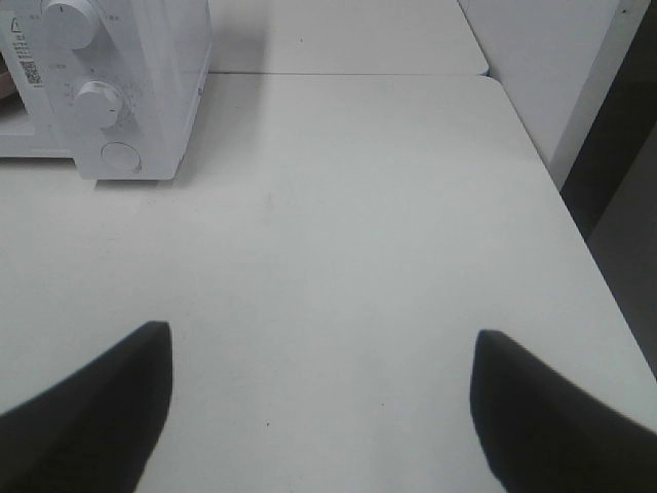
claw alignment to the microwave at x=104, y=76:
Left by 0.184m, then up by 0.042m
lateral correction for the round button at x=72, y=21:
Left by 0.187m
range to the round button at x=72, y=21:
0.382m
